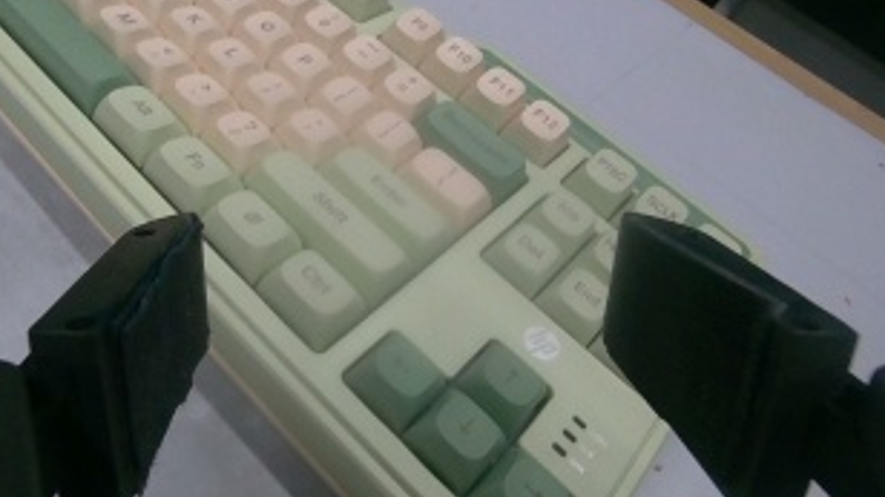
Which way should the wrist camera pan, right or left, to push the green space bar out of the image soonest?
Right.
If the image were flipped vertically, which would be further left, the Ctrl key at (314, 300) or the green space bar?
The green space bar.
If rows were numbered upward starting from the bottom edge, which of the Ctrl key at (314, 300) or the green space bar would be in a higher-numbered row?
The green space bar.
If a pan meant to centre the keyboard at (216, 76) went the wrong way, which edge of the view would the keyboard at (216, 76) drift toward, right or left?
Left.
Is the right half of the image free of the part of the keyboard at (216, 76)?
Yes.
